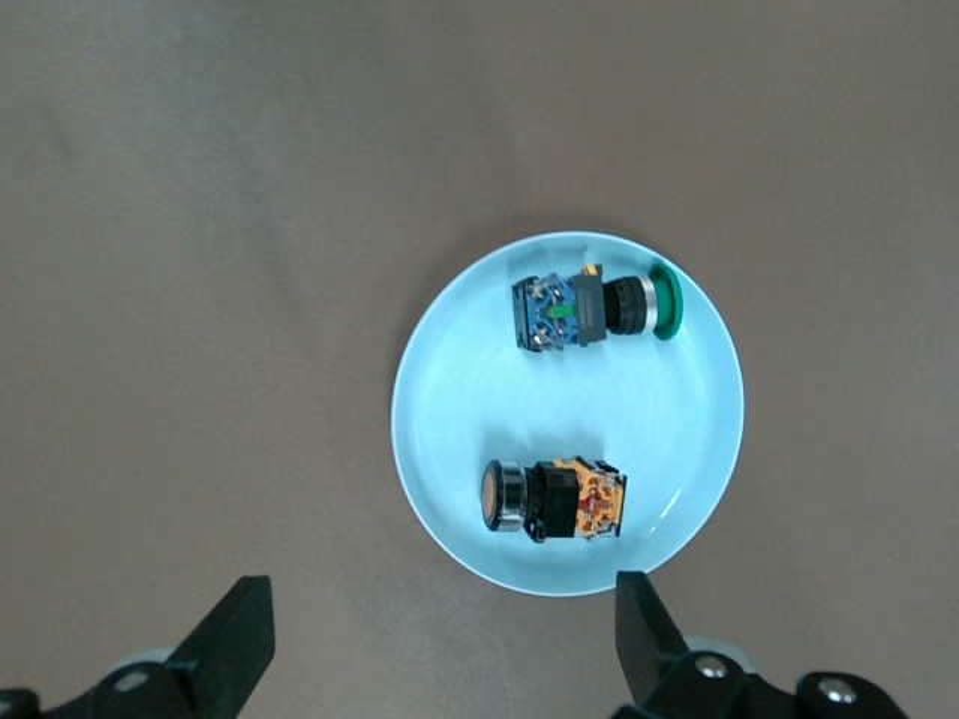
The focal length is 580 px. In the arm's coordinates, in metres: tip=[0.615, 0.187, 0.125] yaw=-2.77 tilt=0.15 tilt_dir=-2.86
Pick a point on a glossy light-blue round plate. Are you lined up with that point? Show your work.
Glossy light-blue round plate: at (648, 405)
Going straight down, the gripper lands at: (424, 464)
Offset right in the picture ≈ 0.122 m
Offset up in the picture ≈ 0.023 m
Picture right, in the arm's axes = (cos(yaw), sin(yaw)) = (cos(-2.77), sin(-2.77)) = (-0.932, -0.363)
Picture up, in the arm's axes = (-sin(yaw), cos(yaw)) = (0.363, -0.932)
Move = offset right × picture right + offset up × picture up = 0.122 × (-0.932, -0.363) + 0.023 × (0.363, -0.932) = (-0.105, -0.066) m
Target = tip + move = (0.615, 0.187) + (-0.105, -0.066) = (0.510, 0.121) m
Length of the move = √((-0.105)² + (-0.066)²) = 0.124 m
Lined up (within 0.02 m)? 0.124 ≥ 0.02, so no
